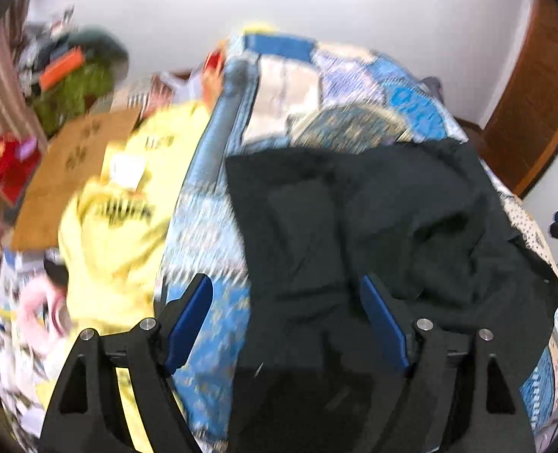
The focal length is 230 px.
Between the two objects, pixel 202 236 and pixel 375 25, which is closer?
pixel 202 236

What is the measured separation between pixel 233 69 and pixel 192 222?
35.9cm

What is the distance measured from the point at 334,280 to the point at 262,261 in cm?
8.1

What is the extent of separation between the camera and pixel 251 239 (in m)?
0.269

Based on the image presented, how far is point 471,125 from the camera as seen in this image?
1.478m

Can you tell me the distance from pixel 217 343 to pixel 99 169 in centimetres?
47.4

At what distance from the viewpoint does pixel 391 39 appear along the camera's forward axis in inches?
38.97

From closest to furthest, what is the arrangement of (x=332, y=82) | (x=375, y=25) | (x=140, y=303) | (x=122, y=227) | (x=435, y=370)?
(x=435, y=370) → (x=140, y=303) → (x=122, y=227) → (x=332, y=82) → (x=375, y=25)

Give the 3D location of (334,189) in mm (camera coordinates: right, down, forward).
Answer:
(71, -47, 288)

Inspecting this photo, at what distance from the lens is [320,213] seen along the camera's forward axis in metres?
0.276

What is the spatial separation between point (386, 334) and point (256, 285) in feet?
0.579

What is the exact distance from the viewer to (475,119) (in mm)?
1421

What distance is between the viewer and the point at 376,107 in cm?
40.8

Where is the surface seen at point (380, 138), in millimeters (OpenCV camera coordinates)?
(181, -155, 366)

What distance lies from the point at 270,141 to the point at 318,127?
9.5cm

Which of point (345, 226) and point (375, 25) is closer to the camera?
point (345, 226)

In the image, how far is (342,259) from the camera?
238 mm

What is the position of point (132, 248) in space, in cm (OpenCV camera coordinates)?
(-18.2, 2.9, 24.7)

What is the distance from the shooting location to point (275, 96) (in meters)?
0.470

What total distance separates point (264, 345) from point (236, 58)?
56.4 centimetres

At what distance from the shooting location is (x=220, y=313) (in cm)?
23.1

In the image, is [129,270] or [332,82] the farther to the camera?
[332,82]

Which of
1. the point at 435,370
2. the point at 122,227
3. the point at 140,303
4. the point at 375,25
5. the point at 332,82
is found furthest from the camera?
the point at 375,25
